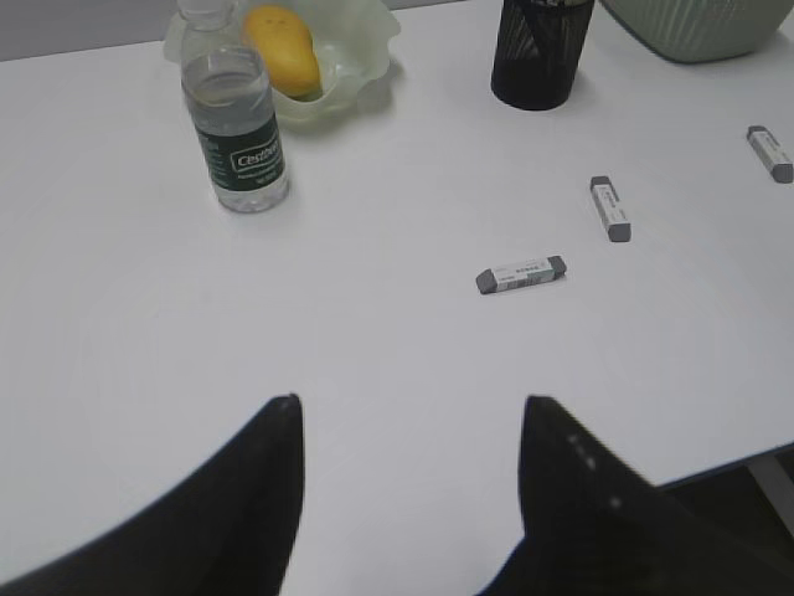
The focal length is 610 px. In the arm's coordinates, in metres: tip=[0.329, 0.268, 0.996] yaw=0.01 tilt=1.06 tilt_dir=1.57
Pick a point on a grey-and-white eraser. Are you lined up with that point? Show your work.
Grey-and-white eraser: pixel (536, 272)
Going straight down, the gripper lands: below the image
Offset right in the image ≈ 0.100 m
Offset up in the image ≈ 0.231 m
Image right, in the arm's axes = (cos(yaw), sin(yaw)) = (cos(0.01), sin(0.01)) = (1.000, 0.010)
Image up, in the arm's axes = (-sin(yaw), cos(yaw)) = (-0.010, 1.000)
Move = offset right × image right + offset up × image up = 0.100 × (1.000, 0.010) + 0.231 × (-0.010, 1.000) = (0.098, 0.232) m
Goal = tip + move = (0.329, 0.268) + (0.098, 0.232) = (0.427, 0.500) m
Length of the move = √(0.098² + 0.232²) = 0.252 m
Lined up (within 0.02 m)? 0.252 ≥ 0.02, so no
